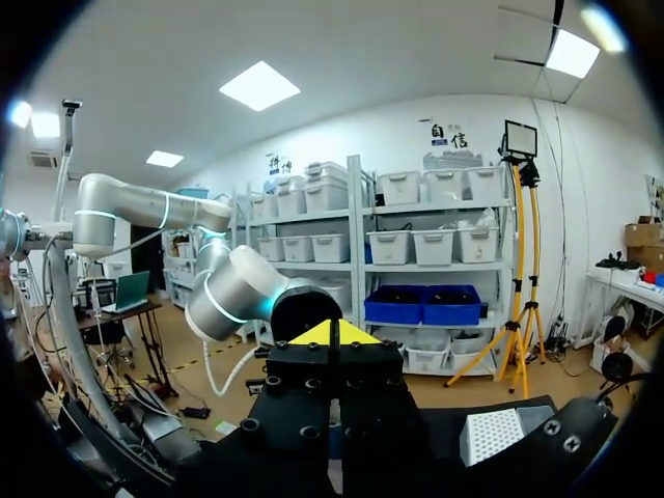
What depth would a depth sensor at the camera report for the spot at pixel column 433, row 104? Answer: 5.9 ft
The spot at pixel column 204, row 159 further away than the spot at pixel column 462, row 188? Answer: Yes
The spot at pixel column 198, row 101 or the spot at pixel column 199, row 269: which one is nearer the camera? Answer: The spot at pixel column 199, row 269
Tell me how far it is between the spot at pixel column 199, row 269 and the spot at pixel column 412, row 305. Answer: 4.4 ft
distance from camera to the spot at pixel column 519, row 226? Answer: 3.3 ft
Please give distance of the spot at pixel column 198, row 101 from the spot at pixel column 519, row 226. Answer: 10.0 ft
dist the spot at pixel column 462, row 188 to the spot at pixel column 433, row 104? Answer: 3.8 ft
Is the spot at pixel column 412, row 305 less than 11 ft away from where the picture was taken? Answer: Yes
